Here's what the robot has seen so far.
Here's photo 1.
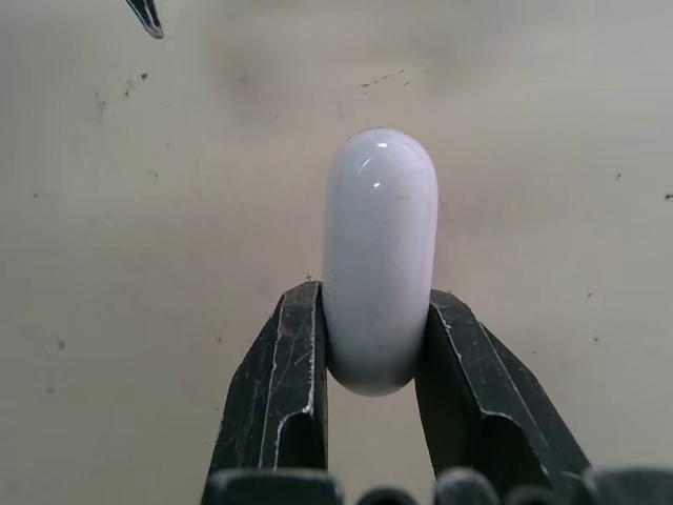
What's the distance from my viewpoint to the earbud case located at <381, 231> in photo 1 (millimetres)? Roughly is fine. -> 73 mm
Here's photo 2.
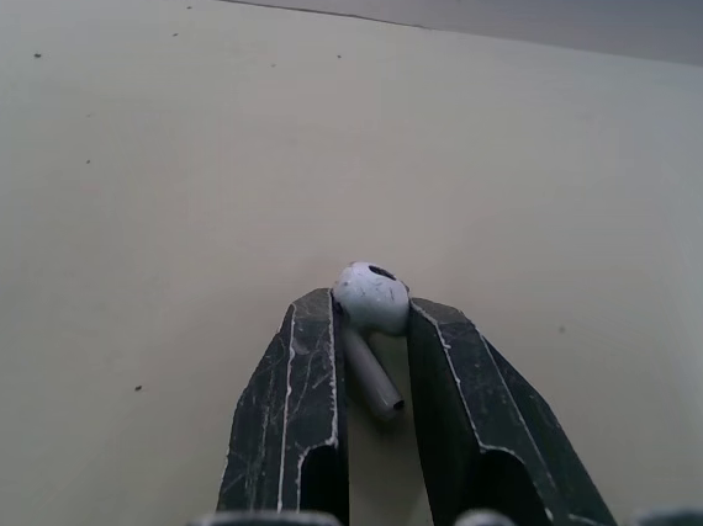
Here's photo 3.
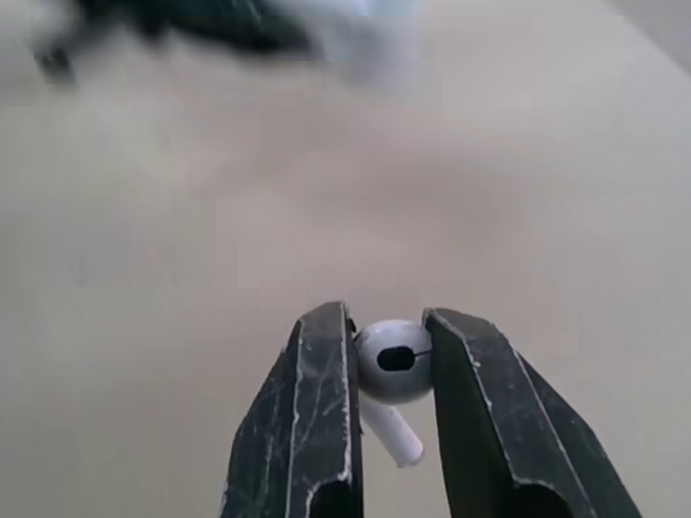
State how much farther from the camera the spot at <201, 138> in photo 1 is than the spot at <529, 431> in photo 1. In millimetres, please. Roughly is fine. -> 89 mm
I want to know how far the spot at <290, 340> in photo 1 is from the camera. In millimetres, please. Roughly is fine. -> 69 mm
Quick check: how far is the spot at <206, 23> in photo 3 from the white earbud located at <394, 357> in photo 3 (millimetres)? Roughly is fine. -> 121 mm
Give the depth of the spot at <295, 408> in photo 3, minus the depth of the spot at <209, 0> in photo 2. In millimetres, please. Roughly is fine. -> -95 mm
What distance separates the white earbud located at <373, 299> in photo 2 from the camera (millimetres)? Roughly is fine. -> 92 mm
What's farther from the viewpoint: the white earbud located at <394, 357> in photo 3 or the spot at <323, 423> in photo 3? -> The white earbud located at <394, 357> in photo 3
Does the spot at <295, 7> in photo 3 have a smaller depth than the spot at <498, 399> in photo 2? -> No
